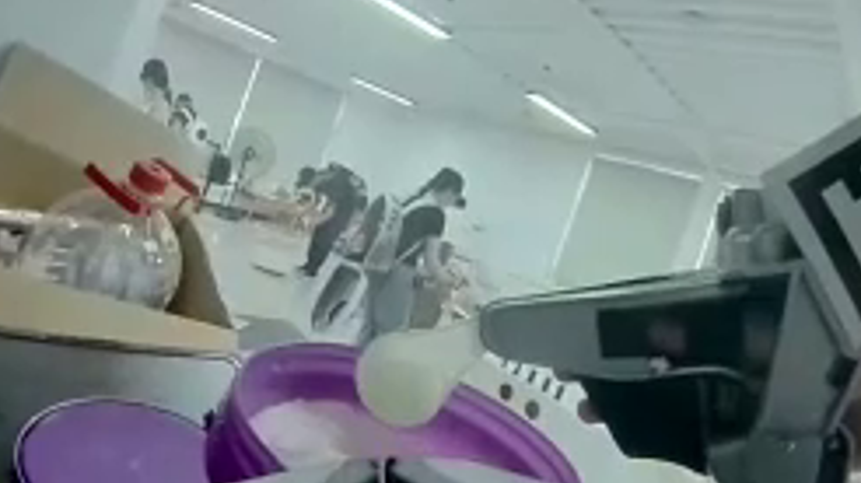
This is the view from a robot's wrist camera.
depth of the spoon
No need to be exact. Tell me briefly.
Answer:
Estimated at 25 centimetres.
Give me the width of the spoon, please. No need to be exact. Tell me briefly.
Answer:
Close to 5 centimetres.
